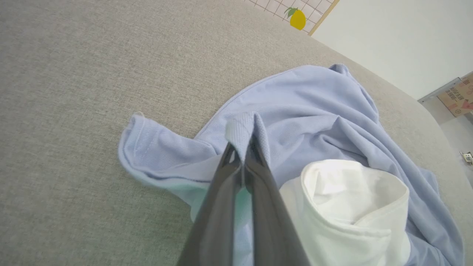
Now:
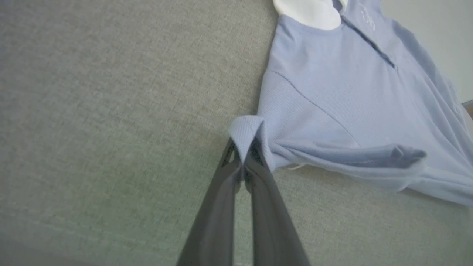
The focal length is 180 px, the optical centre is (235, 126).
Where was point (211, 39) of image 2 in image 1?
[97, 111]
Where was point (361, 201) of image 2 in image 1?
hidden
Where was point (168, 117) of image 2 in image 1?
[49, 195]
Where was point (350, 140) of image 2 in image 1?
hidden
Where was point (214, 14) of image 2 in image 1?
[104, 86]
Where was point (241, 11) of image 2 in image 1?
[134, 76]
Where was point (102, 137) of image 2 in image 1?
out of view
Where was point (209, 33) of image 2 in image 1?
[96, 105]
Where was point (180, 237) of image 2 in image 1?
out of view
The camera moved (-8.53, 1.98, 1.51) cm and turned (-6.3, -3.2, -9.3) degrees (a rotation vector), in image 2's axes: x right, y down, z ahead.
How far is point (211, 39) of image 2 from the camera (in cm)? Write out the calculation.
Match in image 1: (97, 111)
Lens distortion: small
Corrected for the turn = (97, 111) rotated by (6.3, 3.2, 9.3) degrees = (115, 71)
Shift in x = 115 − 211 = -96 px
Pixels from centre = 115 − 235 = -120 px
Depth = (focal length × move right − pixels from centre × move ahead) ÷ shift = (180 × (-8.53) − (-120) × 1.51) ÷ (-96) = (-1535.4 − (-181.2)) ÷ (-96) = -1354.2 ÷ (-96) = 14.1 cm
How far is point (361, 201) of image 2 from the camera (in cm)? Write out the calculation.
Match in image 1: hidden, so can't triangulate
Depth by eye ≈ 16.2 cm
